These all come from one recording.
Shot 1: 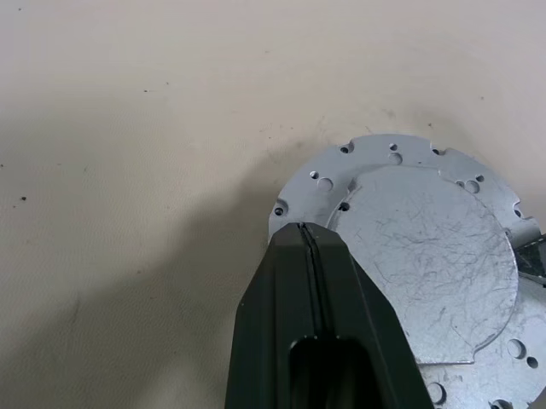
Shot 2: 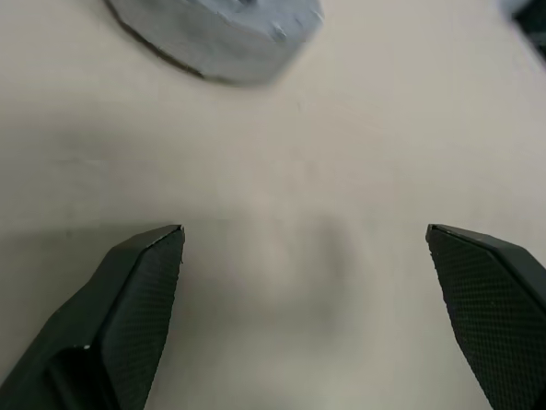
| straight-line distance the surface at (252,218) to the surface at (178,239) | 4 cm |
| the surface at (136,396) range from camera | 7 cm |
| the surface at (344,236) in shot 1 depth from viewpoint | 10 cm |
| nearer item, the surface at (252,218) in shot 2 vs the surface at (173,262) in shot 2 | the surface at (173,262) in shot 2 |
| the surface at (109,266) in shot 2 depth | 7 cm |
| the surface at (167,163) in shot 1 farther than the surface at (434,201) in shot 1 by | 3 cm |
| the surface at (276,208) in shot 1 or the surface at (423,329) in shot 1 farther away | the surface at (276,208) in shot 1 |
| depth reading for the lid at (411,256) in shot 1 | 10 cm |
